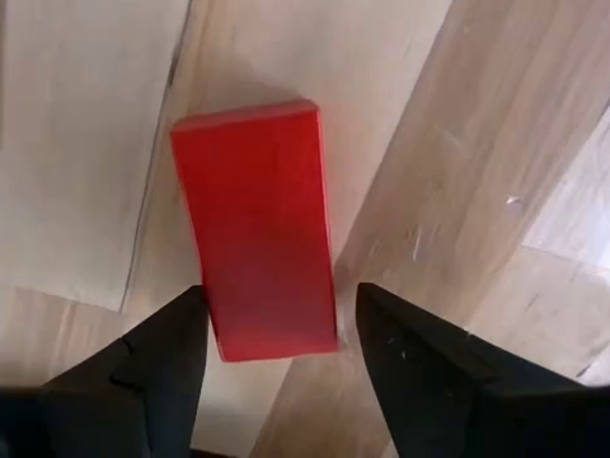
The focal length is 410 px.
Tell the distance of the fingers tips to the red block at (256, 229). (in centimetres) The fingertips are 2.6 centimeters from the red block at (256, 229).
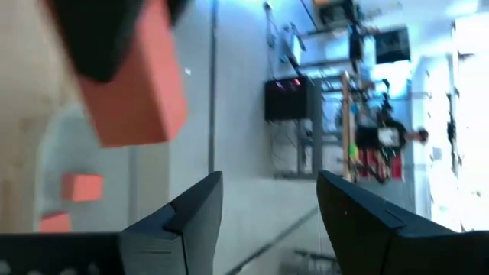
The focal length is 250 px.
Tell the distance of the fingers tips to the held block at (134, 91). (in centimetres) The fingertips are 6.9 centimeters from the held block at (134, 91).
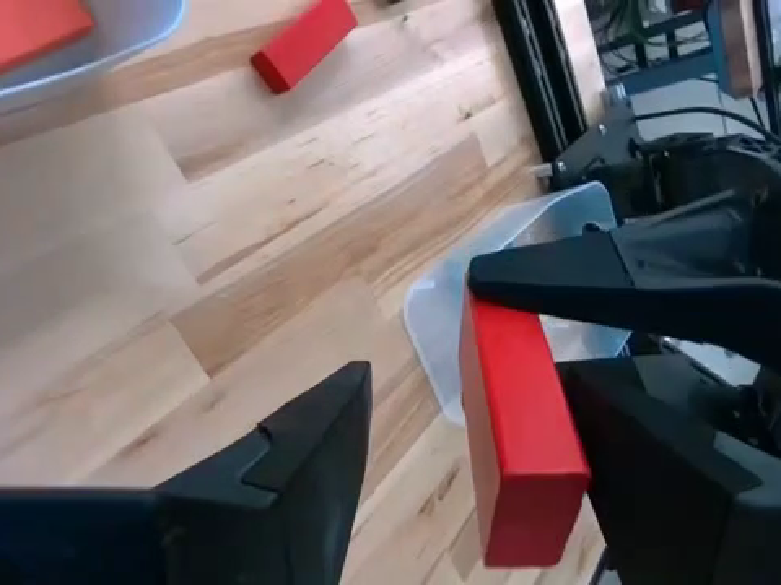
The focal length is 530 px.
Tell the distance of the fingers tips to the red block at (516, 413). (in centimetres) The fingertips are 1.2 centimeters from the red block at (516, 413).
